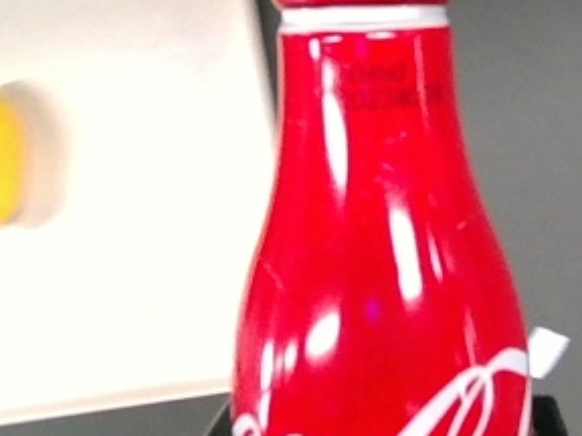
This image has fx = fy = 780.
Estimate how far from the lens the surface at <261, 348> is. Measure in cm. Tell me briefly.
Roughly 12.0 centimetres from the viewpoint.

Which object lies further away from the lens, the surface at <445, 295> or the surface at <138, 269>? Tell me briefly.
The surface at <138, 269> is further away.

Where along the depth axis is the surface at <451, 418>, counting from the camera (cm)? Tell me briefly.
That's 11.1 centimetres.

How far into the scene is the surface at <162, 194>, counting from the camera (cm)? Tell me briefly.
I'd say 45.8 centimetres.

